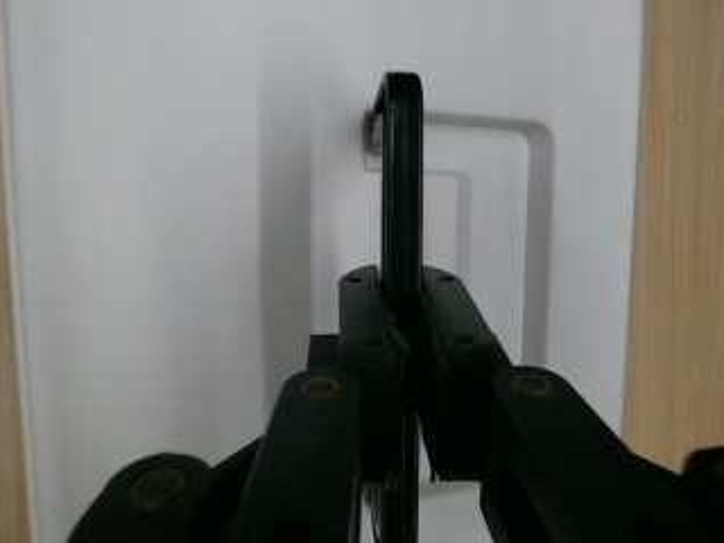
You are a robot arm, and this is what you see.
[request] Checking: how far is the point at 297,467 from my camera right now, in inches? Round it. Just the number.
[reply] 2
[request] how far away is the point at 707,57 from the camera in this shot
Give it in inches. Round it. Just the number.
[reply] 14
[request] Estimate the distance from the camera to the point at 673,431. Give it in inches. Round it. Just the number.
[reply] 15
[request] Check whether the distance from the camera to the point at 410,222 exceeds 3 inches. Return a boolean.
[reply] True
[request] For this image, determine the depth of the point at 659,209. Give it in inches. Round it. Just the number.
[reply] 14
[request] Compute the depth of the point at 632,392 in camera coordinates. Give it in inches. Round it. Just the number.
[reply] 14
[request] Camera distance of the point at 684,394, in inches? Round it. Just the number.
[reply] 15
